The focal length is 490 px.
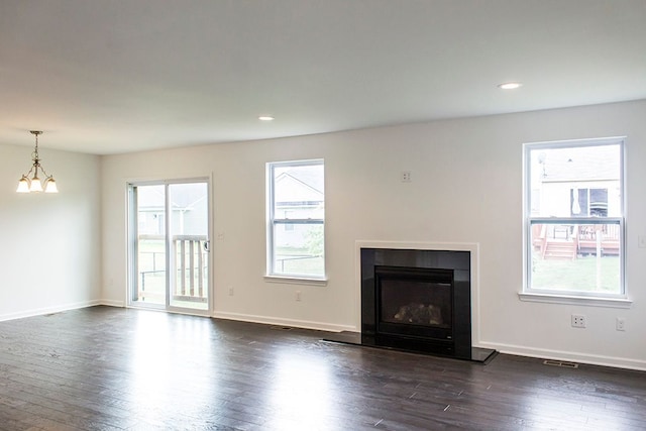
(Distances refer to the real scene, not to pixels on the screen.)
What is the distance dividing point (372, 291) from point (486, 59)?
3.02 meters

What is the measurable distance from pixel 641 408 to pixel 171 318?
5307 millimetres

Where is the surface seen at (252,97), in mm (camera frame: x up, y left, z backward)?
(981, 583, -4035)

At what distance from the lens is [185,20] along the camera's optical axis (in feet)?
8.09

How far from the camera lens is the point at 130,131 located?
5598mm

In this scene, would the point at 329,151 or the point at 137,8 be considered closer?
the point at 137,8

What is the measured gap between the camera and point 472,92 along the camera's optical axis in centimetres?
392

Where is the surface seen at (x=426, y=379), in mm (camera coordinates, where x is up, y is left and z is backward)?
(-1352, -855, -4016)

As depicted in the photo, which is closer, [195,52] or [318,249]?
[195,52]

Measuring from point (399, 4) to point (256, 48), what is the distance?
0.96m

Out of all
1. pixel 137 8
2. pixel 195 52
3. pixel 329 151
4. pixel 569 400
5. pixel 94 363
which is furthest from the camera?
pixel 329 151

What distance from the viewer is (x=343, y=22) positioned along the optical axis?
2.50 meters

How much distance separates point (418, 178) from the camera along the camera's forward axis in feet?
17.1

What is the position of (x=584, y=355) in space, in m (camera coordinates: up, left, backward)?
(-1.28, -2.40, -4.45)

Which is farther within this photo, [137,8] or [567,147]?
[567,147]

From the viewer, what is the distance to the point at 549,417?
3.23m

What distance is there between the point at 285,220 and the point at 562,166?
3.22m

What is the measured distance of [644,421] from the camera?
316cm

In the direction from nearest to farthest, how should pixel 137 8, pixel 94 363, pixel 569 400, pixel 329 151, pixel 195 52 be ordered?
pixel 137 8 < pixel 195 52 < pixel 569 400 < pixel 94 363 < pixel 329 151

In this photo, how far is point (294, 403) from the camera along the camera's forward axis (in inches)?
138

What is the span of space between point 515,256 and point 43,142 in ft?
19.5

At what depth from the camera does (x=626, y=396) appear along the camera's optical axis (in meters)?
3.60

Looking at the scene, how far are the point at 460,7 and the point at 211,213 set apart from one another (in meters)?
4.94
